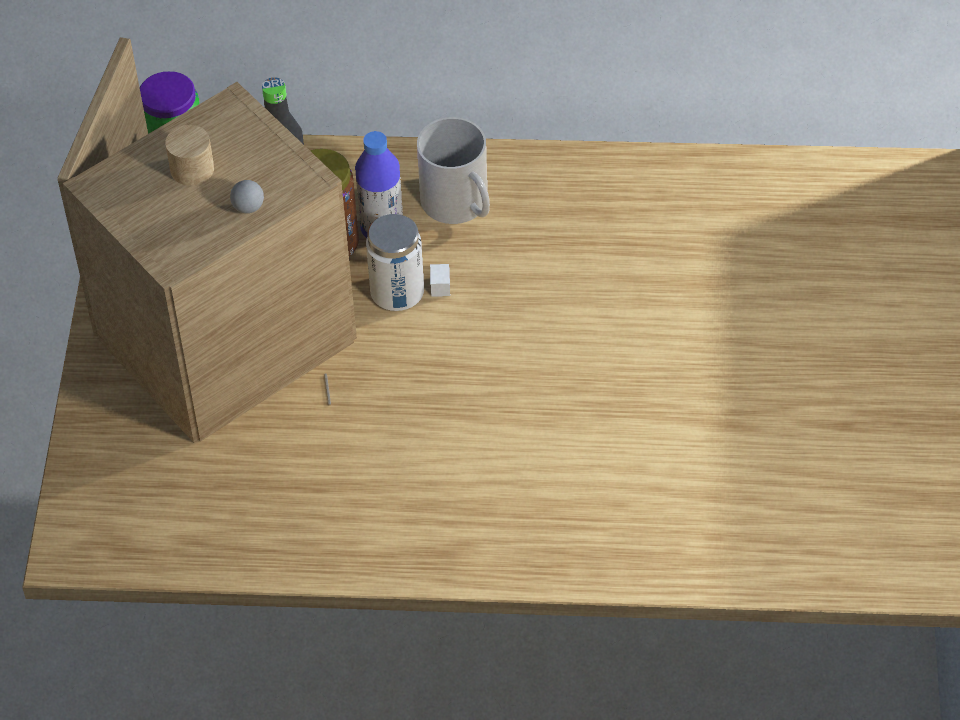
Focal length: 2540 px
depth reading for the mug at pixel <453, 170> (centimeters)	331
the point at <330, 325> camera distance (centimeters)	322
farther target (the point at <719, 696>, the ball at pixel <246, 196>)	point at <719, 696>
